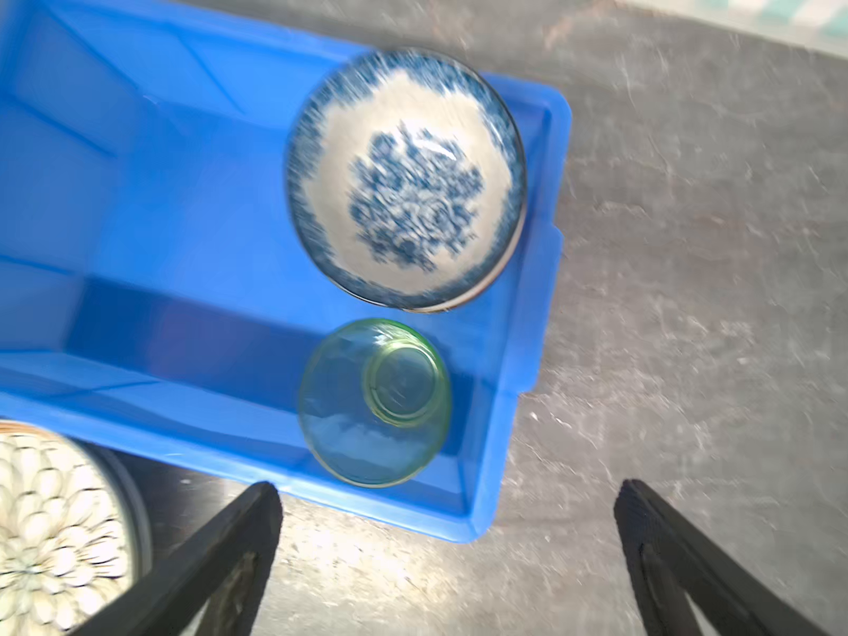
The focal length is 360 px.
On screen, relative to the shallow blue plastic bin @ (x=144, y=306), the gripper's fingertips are lower.
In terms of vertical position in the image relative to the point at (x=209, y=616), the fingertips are further up.
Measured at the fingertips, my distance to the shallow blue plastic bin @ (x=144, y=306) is 321 mm.
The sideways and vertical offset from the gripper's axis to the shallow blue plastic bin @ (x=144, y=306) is 246 mm left and 45 mm down.
